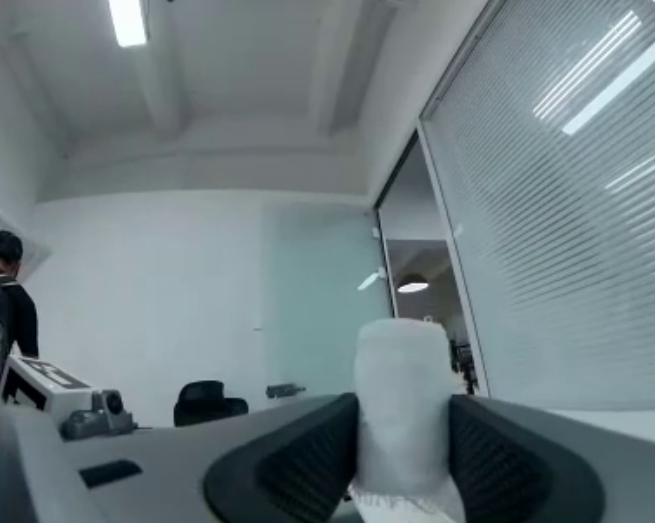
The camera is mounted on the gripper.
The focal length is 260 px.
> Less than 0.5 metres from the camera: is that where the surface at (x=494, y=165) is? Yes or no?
No.
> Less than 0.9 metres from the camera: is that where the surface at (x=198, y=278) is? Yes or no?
No.
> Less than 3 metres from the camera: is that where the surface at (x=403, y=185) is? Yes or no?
Yes.
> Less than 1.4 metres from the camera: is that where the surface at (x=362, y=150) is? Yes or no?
No.
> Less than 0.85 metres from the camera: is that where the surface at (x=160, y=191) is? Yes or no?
No.
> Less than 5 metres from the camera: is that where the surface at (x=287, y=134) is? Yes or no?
Yes.
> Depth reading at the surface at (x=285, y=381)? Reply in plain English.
The surface at (x=285, y=381) sits about 1.62 metres away.
